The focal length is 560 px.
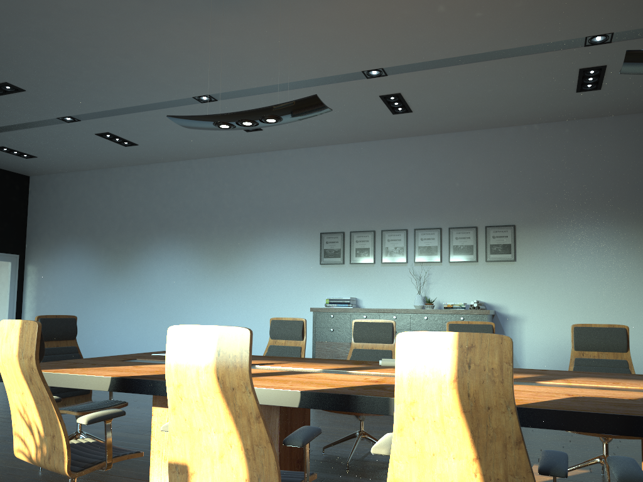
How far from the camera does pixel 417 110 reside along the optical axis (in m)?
6.98

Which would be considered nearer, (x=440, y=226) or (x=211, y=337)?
(x=211, y=337)

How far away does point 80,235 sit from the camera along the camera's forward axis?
10212 mm

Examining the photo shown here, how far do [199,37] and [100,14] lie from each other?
87cm

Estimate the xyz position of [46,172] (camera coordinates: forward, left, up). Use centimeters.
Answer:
(1050, 520, 177)

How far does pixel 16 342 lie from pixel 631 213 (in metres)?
6.85

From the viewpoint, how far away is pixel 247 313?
8789 millimetres

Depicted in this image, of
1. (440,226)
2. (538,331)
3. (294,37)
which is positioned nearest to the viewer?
(294,37)

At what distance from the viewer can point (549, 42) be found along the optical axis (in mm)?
5195

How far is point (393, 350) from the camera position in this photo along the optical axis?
4.79 meters

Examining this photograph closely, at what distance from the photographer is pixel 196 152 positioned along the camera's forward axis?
9.00 meters

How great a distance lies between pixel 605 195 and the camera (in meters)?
7.01

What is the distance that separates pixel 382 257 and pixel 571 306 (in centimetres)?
256

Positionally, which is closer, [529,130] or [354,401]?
[354,401]

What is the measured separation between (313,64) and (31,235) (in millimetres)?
7546

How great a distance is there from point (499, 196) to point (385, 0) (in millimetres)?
3718

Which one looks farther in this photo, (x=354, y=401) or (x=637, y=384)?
(x=637, y=384)

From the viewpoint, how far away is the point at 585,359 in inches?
166

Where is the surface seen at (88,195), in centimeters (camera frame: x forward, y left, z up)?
(1022, 428, 131)

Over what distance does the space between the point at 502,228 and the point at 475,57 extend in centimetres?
263

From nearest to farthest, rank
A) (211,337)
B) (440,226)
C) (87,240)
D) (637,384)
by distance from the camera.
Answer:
1. (211,337)
2. (637,384)
3. (440,226)
4. (87,240)

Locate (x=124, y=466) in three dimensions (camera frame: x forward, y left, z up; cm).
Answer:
(418, 148, -150)

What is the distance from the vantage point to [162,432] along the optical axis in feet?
12.3
